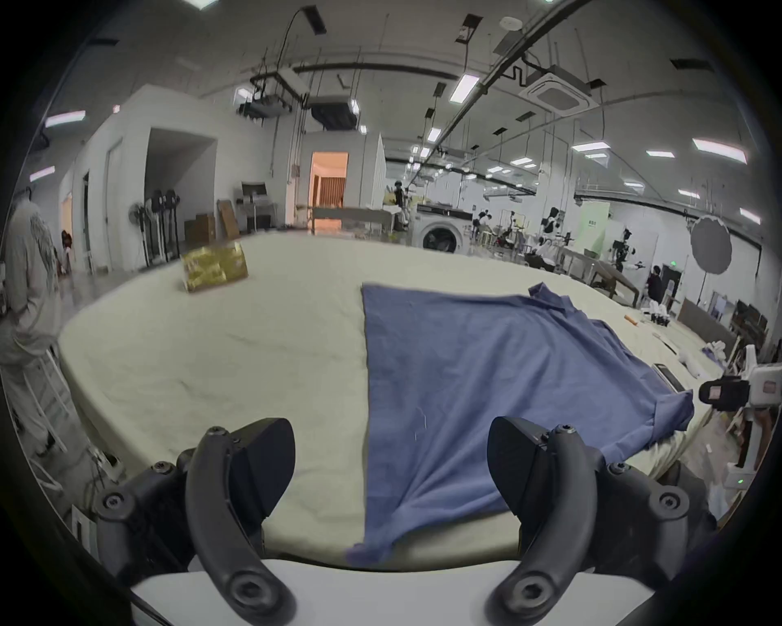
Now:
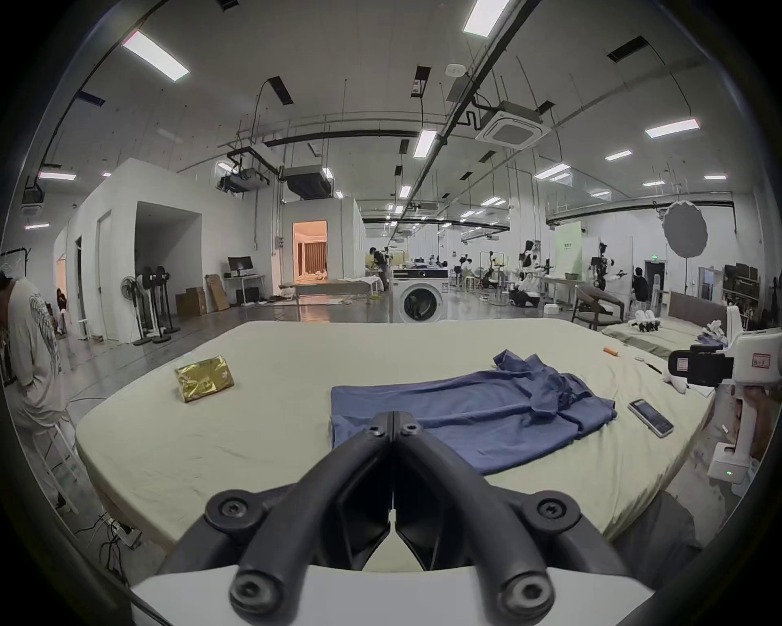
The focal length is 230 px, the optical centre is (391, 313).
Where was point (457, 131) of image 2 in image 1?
[500, 83]
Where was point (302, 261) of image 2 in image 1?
[317, 195]
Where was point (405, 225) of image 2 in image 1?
[428, 170]
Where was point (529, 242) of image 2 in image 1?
[554, 209]
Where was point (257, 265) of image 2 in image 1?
[271, 193]
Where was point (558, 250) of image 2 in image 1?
[581, 225]
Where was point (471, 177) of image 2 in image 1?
[505, 133]
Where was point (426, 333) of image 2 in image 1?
[455, 258]
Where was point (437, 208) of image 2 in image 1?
[464, 158]
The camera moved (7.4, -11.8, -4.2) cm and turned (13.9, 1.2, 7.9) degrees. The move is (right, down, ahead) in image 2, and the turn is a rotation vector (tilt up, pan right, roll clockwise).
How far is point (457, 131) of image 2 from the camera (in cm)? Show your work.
Same point in image 1: (500, 83)
Lens distortion: too large to triangulate
Estimated depth ≈ 558.8 cm
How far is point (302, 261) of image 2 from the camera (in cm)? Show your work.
Same point in image 1: (317, 195)
Lens distortion: too large to triangulate
Estimated depth ≈ 724.0 cm
